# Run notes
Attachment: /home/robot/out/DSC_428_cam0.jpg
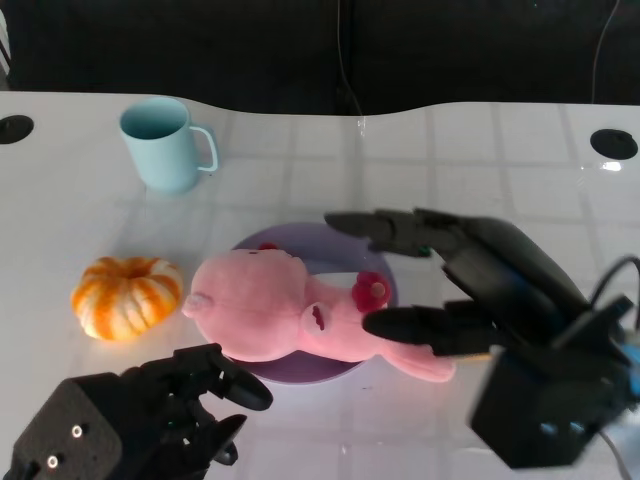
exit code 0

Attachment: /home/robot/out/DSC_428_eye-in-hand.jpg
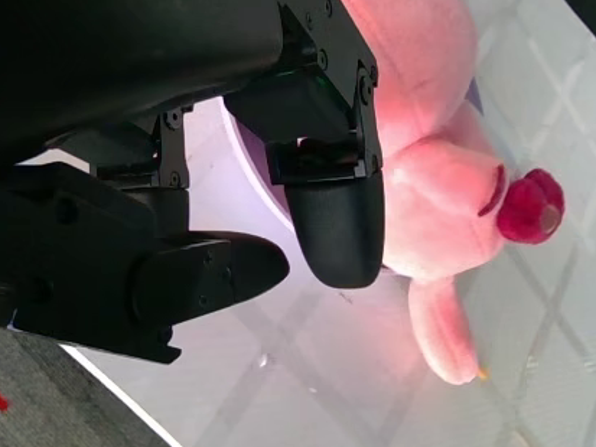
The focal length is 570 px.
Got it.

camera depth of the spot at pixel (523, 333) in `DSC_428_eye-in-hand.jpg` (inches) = 16
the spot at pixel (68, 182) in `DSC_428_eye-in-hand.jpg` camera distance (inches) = 3
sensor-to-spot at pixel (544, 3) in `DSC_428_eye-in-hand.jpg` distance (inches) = 21
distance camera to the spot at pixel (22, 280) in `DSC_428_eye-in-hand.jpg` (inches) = 3
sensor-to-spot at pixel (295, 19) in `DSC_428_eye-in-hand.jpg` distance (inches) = 4
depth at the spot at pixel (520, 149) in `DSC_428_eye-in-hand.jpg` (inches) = 18
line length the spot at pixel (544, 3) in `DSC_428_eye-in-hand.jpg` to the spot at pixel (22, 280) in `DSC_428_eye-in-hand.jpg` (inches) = 23
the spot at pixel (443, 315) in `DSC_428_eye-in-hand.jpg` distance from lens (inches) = 13
